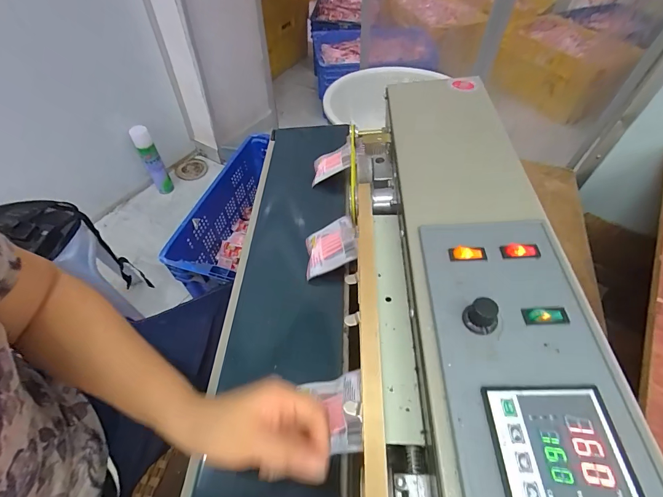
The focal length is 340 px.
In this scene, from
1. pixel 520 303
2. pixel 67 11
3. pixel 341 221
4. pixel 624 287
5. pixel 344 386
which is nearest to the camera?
pixel 520 303

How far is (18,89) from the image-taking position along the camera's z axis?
1416 mm

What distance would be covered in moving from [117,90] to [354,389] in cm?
162.1

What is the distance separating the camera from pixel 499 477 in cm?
19.9

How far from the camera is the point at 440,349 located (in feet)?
0.824

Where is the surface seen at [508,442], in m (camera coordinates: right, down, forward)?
(0.108, 0.118, 0.208)

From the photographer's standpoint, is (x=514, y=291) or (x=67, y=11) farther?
(x=67, y=11)

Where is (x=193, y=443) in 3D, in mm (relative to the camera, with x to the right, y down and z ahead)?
(-104, 147, 258)

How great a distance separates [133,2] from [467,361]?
1.496 m

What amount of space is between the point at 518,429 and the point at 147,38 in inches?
61.02

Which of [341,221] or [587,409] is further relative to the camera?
[341,221]

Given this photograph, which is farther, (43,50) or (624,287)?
(43,50)

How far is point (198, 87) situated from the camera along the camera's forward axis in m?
1.324

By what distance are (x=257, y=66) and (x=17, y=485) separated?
4.747 ft

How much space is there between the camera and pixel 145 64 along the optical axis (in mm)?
1311

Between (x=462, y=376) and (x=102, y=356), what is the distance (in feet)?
0.943

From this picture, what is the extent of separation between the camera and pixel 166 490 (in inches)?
17.14

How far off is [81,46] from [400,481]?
5.737ft

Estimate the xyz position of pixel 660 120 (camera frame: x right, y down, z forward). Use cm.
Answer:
(65.6, -25.6, 68.3)

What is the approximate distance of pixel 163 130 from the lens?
1.513 metres

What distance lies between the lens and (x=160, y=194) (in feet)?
4.886

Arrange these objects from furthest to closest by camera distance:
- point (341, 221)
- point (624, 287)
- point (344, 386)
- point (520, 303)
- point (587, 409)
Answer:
point (624, 287) > point (341, 221) > point (344, 386) > point (520, 303) > point (587, 409)

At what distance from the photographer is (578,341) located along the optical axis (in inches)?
9.46
